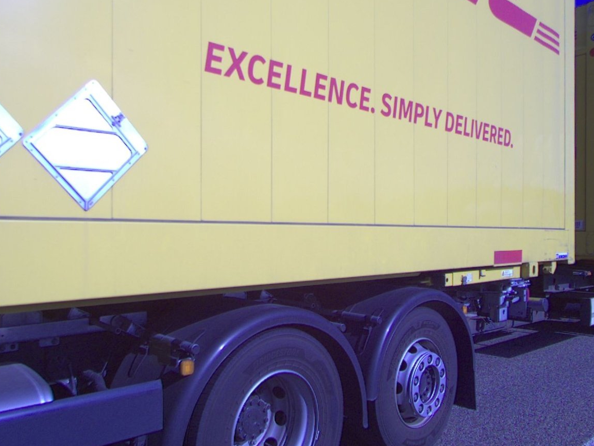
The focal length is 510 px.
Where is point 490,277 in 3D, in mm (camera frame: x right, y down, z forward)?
(1514, 413, 4110)

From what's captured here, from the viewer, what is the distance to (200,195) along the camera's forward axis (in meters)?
2.23

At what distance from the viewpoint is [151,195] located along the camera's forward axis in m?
2.05

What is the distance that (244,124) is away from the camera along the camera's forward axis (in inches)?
93.4

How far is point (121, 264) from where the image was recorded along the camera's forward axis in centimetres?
192

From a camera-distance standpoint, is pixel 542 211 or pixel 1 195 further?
pixel 542 211

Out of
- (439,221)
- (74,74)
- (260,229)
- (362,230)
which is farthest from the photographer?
(439,221)

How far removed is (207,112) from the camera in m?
2.22

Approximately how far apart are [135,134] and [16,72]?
0.45 meters

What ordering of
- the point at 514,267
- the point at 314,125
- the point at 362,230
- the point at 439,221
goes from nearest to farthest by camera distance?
the point at 314,125 → the point at 362,230 → the point at 439,221 → the point at 514,267

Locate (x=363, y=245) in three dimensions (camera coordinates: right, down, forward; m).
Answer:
(0.38, 0.12, 2.95)

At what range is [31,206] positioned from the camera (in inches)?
67.5

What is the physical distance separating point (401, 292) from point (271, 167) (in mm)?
2532

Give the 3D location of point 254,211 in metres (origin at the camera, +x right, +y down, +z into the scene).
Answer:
(-0.20, -0.05, 2.43)

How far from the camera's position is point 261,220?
96.8 inches

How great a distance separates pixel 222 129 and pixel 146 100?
0.38 m

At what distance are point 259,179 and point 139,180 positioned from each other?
62 cm

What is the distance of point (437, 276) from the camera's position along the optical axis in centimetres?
379

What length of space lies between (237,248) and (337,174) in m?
0.77

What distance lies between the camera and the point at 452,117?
364 centimetres

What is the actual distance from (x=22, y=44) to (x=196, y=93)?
698 millimetres

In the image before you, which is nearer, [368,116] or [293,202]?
[293,202]

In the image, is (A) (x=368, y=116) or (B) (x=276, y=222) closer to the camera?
(B) (x=276, y=222)
